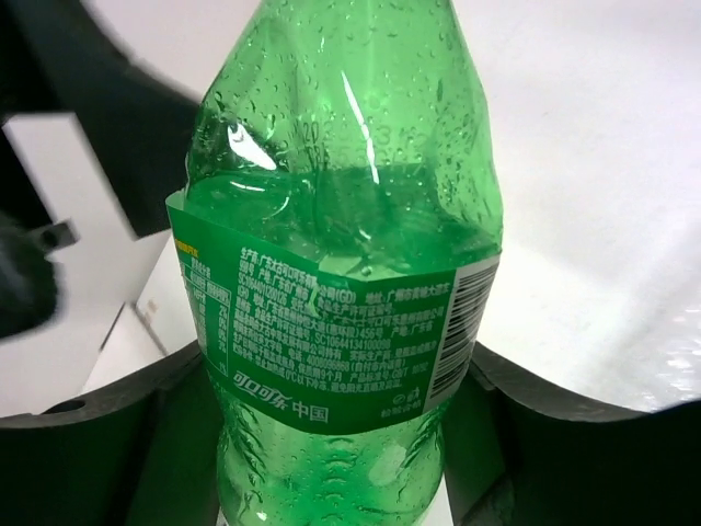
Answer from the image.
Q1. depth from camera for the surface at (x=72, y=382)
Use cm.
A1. It's roughly 71.4cm from the lens.

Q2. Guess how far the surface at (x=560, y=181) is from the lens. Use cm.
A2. It's 35.0cm away.

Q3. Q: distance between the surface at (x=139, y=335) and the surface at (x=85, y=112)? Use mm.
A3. approx 585mm

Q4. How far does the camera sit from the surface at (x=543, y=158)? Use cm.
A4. That's 36.2cm.

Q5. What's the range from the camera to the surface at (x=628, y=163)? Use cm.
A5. Around 32.4cm.

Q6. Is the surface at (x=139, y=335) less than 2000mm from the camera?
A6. yes

